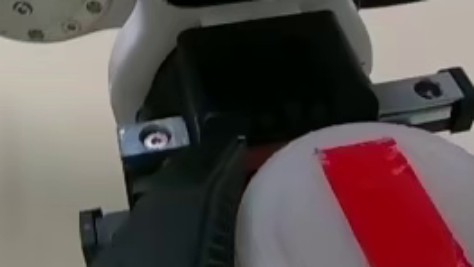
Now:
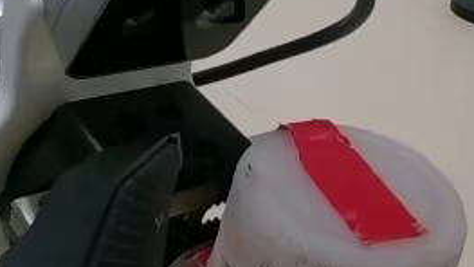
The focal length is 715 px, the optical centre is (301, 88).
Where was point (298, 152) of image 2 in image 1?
moved
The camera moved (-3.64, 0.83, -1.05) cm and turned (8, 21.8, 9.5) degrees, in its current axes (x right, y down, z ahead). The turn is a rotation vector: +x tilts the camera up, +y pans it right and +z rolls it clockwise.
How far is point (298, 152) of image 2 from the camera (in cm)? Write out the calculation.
Match in image 1: it moved, so can't triangulate
Depth by eye: about 12.9 cm
